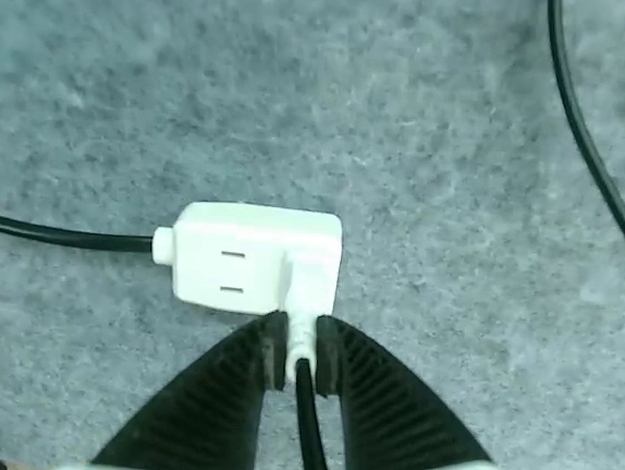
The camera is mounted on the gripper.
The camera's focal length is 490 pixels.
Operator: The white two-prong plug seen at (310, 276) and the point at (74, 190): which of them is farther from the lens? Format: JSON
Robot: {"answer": "point at (74, 190)"}
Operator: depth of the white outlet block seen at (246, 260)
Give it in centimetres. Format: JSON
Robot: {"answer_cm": 14.2}
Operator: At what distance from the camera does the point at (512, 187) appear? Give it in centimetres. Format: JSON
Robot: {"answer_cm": 14.5}
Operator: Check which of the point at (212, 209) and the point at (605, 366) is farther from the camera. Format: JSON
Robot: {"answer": "point at (605, 366)"}
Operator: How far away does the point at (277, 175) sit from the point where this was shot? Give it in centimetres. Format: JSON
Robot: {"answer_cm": 14.8}
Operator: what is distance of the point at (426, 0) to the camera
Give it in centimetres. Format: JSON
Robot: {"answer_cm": 12.5}
